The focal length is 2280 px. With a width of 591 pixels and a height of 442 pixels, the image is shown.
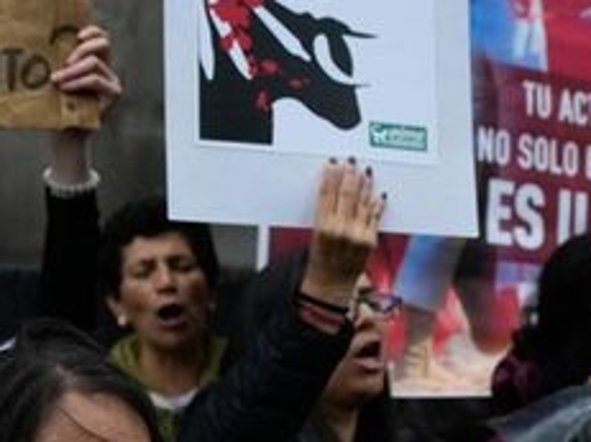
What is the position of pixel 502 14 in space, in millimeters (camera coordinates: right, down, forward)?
(467, -467, 5140)

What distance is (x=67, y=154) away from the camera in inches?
160

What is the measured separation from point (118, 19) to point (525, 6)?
1685 mm

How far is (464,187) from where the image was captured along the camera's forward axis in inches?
165

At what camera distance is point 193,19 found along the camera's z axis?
394 centimetres

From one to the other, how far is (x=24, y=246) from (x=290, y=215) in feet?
8.52

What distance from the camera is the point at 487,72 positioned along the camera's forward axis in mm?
5084

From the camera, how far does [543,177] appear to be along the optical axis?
5.14 meters

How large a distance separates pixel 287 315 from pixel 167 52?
50 cm

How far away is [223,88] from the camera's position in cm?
395

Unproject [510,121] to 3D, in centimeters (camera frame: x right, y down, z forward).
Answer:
(48, -22, 509)

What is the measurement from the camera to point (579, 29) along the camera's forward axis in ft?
17.3

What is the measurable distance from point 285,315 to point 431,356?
1286mm

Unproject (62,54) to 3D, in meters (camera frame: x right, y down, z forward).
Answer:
(-0.41, -0.29, 4.01)

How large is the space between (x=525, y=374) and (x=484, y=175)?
69 centimetres

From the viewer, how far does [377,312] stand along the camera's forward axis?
14.0 feet

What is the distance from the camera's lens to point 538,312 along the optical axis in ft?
14.9
